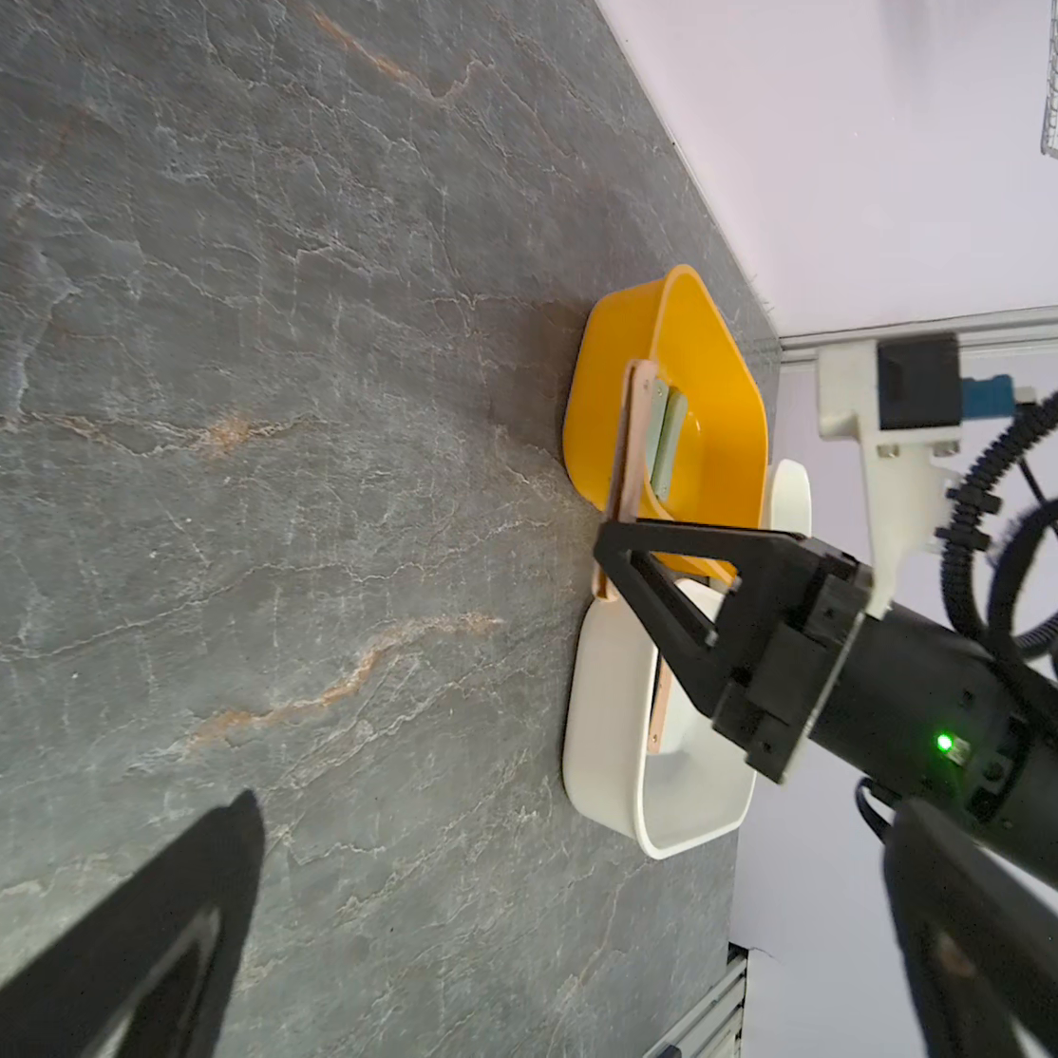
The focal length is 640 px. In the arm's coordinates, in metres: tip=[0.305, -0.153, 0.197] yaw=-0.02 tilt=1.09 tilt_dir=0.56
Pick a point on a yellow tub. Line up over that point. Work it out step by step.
Yellow tub: at (655, 319)
Going straight down, the gripper lands at: (44, 676)
Gap right in the image ≈ 0.276 m
Gap up in the image ≈ 0.152 m
Image right, in the arm's axes = (cos(yaw), sin(yaw)) = (cos(-0.02), sin(-0.02)) = (1.000, -0.020)
Image up, in the arm's axes = (-sin(yaw), cos(yaw)) = (0.020, 1.000)
Move = gap right × image right + gap up × image up = 0.276 × (1.000, -0.020) + 0.152 × (0.020, 1.000) = (0.279, 0.146) m
Goal = tip + move = (0.305, -0.153) + (0.279, 0.146) = (0.584, -0.007) m
Length of the move = √(0.279² + 0.146²) = 0.315 m
Already lined up (within 0.02 m)? 0.315 ≥ 0.02, so no
